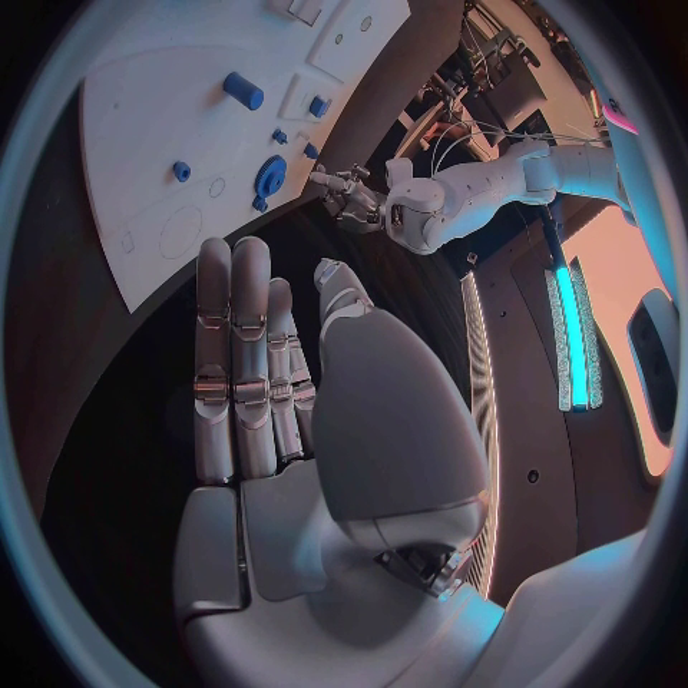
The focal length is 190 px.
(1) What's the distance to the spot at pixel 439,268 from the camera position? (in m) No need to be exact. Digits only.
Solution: 2.14
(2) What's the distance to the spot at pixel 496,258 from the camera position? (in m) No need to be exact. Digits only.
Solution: 2.22
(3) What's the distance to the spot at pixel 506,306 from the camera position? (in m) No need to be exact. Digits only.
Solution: 1.67
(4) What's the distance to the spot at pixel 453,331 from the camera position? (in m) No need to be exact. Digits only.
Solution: 1.72
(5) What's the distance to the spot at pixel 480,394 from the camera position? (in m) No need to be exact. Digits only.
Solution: 1.42
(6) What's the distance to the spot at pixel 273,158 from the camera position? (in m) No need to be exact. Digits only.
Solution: 0.23
